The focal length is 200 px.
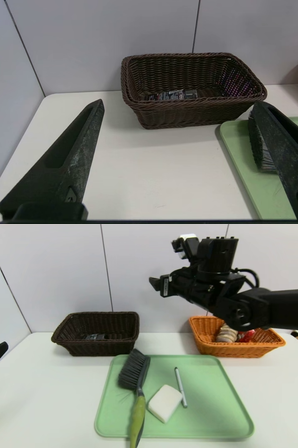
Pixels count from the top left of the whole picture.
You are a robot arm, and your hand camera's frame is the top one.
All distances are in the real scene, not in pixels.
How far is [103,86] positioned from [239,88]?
1.168 ft

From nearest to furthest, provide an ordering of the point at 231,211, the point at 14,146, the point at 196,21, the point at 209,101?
the point at 231,211 < the point at 209,101 < the point at 14,146 < the point at 196,21

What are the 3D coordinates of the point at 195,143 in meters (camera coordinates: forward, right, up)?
(0.421, 0.100, -0.066)

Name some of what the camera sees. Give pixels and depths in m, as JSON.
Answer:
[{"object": "black tube", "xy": [171, 94], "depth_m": 0.539}]

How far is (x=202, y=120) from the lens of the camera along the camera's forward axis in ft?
1.444

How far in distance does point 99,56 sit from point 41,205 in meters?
0.480

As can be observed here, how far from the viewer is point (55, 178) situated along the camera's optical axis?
0.070m

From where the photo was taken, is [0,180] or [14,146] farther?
[14,146]

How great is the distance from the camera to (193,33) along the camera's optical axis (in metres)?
0.481

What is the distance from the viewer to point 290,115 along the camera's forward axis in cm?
48.8

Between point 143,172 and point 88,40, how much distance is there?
0.325 meters

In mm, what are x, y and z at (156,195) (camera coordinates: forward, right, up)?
(338, 12, -140)

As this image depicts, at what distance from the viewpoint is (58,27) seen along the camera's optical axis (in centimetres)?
45.0

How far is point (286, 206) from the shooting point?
1.026 feet

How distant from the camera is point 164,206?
1.061ft

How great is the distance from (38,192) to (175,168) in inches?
13.07

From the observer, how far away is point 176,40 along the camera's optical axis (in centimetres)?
49.1

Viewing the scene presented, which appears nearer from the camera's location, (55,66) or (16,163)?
(16,163)
